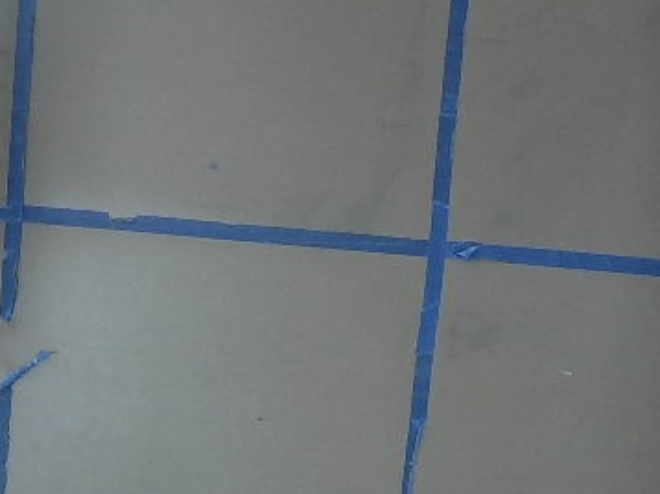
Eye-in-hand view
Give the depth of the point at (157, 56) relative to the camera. 19 inches
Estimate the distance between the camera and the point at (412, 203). 19 inches
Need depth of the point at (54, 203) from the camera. 19 inches
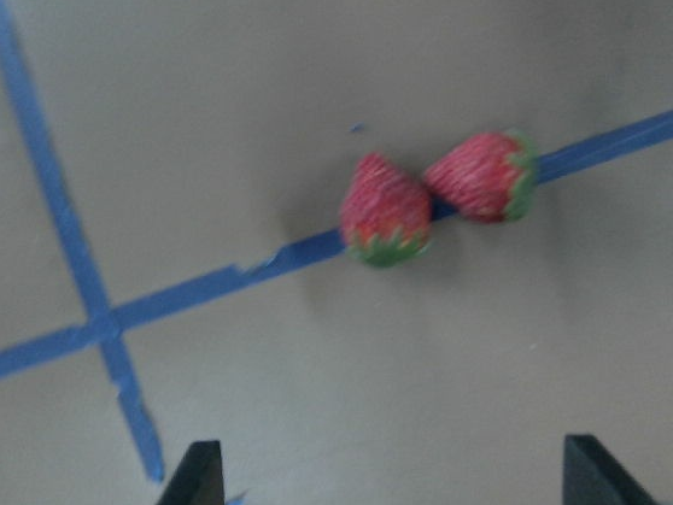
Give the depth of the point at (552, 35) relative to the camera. 8 inches
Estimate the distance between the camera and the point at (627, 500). 4 inches
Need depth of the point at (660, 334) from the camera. 8 inches
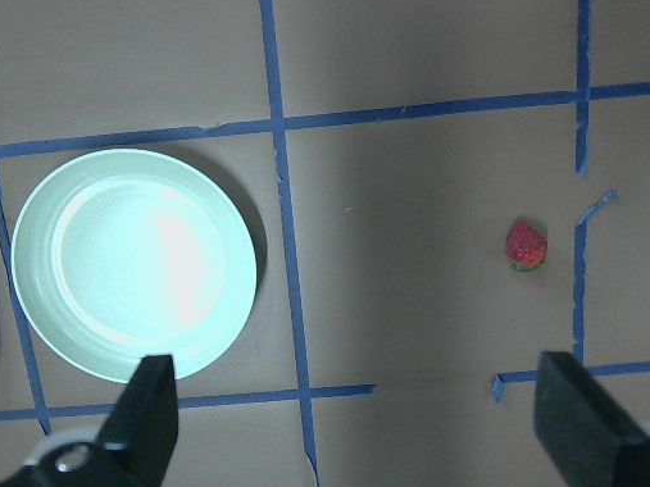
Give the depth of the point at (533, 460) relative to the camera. 22 inches
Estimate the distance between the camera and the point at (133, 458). 4 inches
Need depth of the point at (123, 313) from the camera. 20 inches
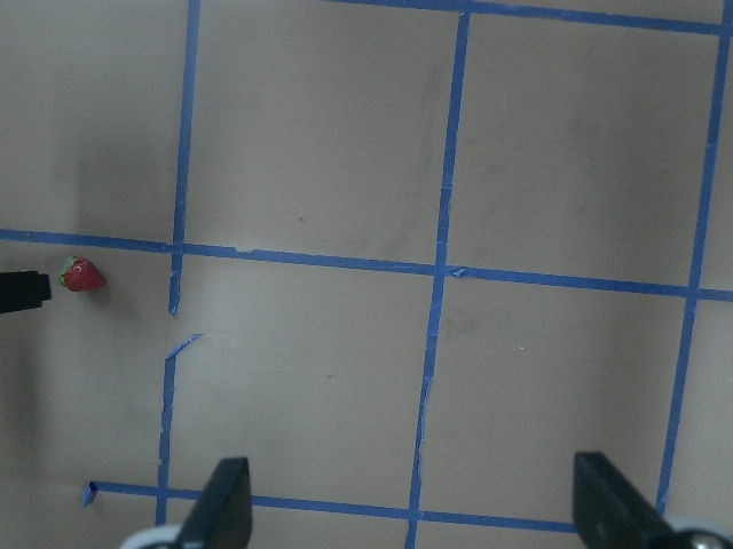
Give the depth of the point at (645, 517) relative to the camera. 4 inches
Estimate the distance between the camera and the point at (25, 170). 19 inches
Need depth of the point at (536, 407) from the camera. 20 inches
